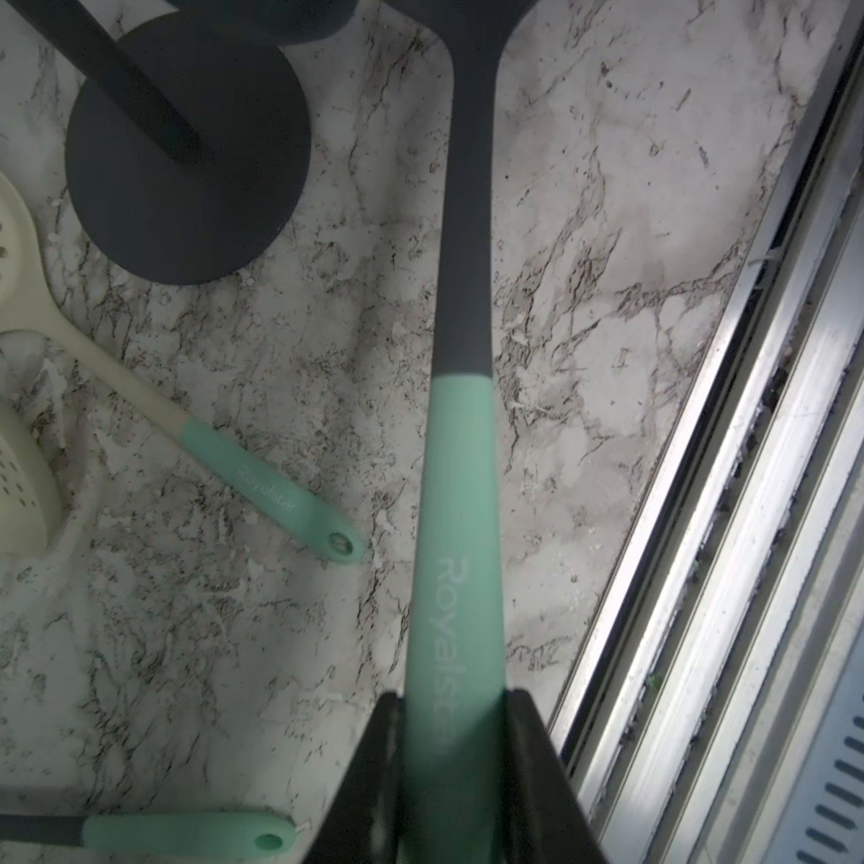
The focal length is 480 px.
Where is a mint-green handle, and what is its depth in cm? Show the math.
Position in the image: (297, 511)
Edges: (185, 423), (361, 558)
Apparent span = √((361 − 185)² + (558 − 423)²) = 222 px
Real span ≈ 10.8 cm
Depth = focal length × real span ÷ apparent span = 480 × 10.8 ÷ 222 = 23.4 cm
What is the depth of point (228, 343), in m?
0.251
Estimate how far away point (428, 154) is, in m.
0.246
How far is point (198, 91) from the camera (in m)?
0.252
